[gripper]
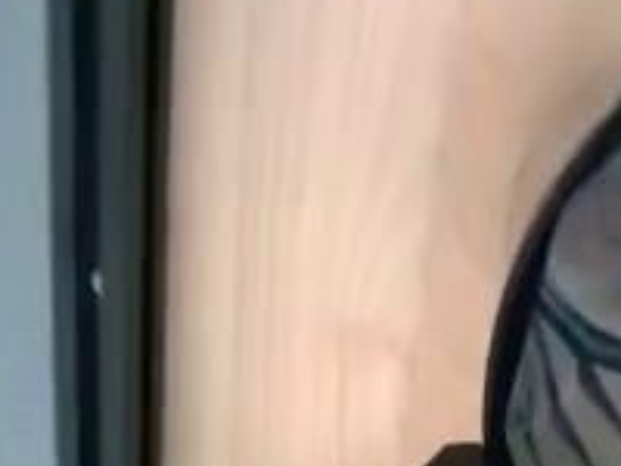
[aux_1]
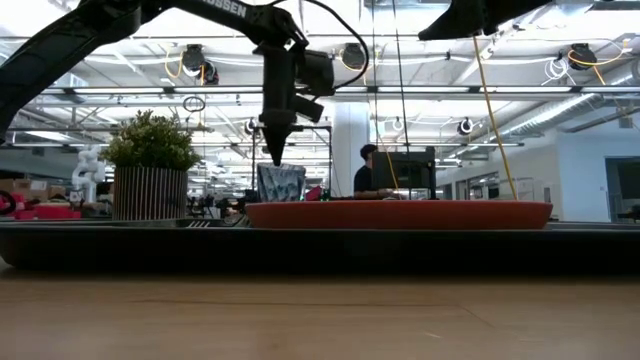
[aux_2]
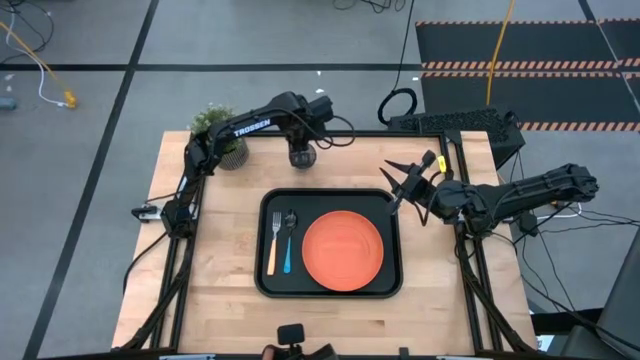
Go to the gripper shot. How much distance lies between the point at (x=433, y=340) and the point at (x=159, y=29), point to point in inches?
About 3.7 in

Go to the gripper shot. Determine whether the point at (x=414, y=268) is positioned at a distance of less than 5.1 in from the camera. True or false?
False

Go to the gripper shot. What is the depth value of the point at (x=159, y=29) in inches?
About 9.3 in

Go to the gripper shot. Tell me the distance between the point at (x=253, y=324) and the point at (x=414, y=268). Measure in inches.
About 1.8 in

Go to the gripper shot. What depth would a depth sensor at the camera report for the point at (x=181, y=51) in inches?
About 9.4 in

